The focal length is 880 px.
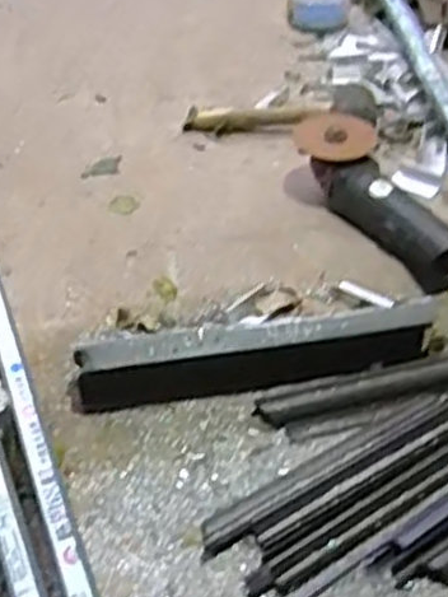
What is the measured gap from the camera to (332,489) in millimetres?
877

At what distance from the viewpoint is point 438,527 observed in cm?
85.5

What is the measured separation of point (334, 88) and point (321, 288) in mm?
459

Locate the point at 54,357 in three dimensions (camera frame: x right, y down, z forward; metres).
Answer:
(-0.184, 0.063, 0.956)

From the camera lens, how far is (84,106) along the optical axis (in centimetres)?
136.5

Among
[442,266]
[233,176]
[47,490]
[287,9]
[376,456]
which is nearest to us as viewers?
[47,490]

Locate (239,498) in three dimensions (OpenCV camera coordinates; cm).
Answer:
(1.5, 19.6, 89.0)

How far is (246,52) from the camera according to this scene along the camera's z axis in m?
1.494

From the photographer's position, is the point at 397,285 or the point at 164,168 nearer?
the point at 397,285

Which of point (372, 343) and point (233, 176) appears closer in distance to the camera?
point (372, 343)

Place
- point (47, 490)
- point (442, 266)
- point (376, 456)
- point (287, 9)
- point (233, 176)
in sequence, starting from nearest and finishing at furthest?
point (47, 490) < point (376, 456) < point (442, 266) < point (233, 176) < point (287, 9)

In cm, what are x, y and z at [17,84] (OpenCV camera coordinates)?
(-34.4, -35.6, 143.3)

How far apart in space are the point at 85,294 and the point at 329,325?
0.283 metres

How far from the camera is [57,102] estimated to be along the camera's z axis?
1.380m

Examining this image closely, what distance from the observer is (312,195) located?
1165 mm

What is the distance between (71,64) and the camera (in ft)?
4.846

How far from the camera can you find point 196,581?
834mm

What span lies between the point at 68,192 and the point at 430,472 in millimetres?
590

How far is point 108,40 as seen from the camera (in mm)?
1540

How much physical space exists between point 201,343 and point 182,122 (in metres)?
0.520

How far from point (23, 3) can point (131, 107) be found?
1.653ft

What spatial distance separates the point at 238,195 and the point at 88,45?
55.3 cm
